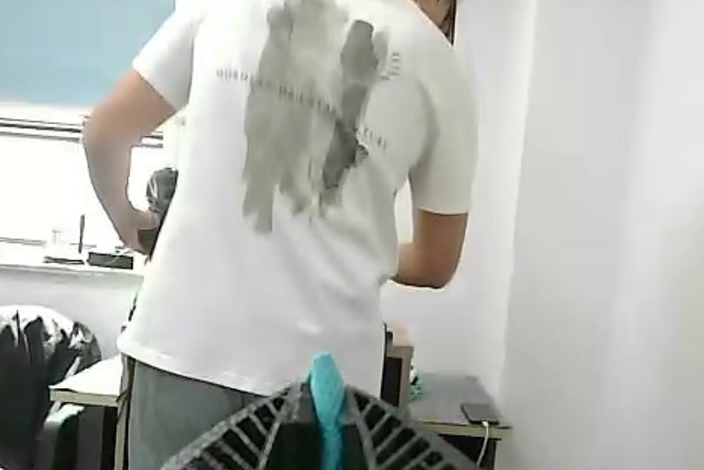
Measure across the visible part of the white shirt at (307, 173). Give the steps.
Physical size ≈ 39.0 cm
Endpoints: (178, 167), (471, 182)
Size in the image = √((471 − 178)² + (182 − 167)²) = 293 px
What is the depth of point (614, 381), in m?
1.491
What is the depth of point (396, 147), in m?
0.856
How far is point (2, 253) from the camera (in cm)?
201.2
